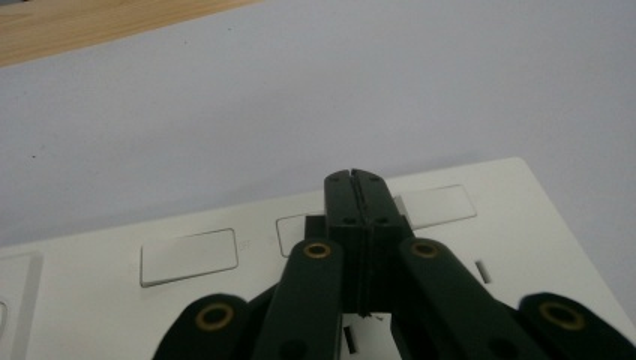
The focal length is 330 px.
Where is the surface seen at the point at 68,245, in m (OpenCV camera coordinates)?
(-0.080, 0.021, 0.104)

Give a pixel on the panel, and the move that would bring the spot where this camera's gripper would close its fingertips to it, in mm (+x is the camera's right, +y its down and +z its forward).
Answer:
[525,225], offset (68, 10, 7)

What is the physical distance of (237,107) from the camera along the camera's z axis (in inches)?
6.75

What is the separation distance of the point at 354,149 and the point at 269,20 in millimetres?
111

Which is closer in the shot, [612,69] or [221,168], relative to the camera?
[221,168]

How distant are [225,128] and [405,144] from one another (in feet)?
0.30

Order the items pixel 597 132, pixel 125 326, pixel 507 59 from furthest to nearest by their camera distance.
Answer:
pixel 507 59
pixel 597 132
pixel 125 326

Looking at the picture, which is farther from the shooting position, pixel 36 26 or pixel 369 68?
pixel 36 26

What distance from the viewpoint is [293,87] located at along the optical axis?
182 millimetres

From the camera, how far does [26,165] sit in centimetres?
14.5

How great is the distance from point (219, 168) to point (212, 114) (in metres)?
0.03

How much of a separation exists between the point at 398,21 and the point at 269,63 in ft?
0.32

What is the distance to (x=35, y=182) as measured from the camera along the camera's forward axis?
0.14 meters

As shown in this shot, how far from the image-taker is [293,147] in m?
0.16

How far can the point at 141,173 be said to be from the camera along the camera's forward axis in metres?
0.15

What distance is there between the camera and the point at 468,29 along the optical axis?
0.733 feet

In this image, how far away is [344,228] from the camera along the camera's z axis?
0.256 ft

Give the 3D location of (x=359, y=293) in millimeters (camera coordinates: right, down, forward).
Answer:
(10, 28, 80)
